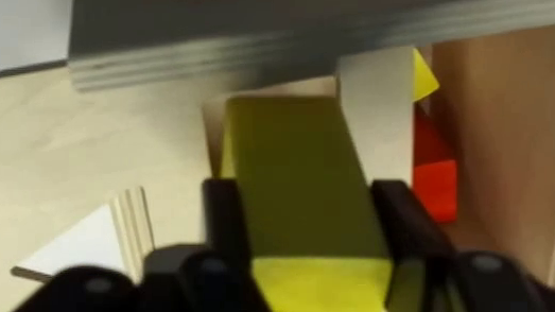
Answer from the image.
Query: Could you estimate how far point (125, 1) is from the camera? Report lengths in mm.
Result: Roughly 190 mm.
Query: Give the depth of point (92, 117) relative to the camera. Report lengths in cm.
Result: That's 18.9 cm.
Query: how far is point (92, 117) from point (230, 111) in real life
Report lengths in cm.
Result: About 3.5 cm.
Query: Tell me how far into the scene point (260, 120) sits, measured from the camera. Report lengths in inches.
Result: I'd say 7.2 in.
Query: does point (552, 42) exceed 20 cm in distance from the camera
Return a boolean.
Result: true
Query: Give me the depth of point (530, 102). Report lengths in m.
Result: Roughly 0.255 m from the viewpoint.
